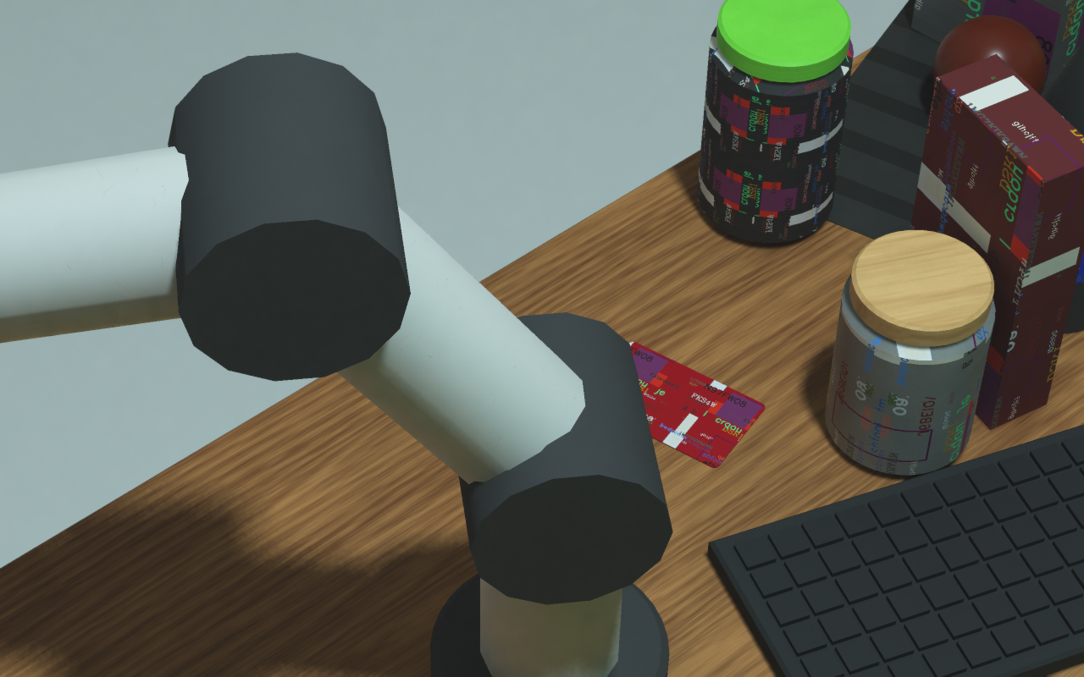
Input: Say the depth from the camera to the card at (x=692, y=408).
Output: approximately 1.40 m
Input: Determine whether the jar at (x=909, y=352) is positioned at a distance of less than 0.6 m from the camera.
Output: no
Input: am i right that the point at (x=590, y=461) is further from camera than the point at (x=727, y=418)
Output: no
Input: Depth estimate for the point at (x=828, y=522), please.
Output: approximately 1.32 m
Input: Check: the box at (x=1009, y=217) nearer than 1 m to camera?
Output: no
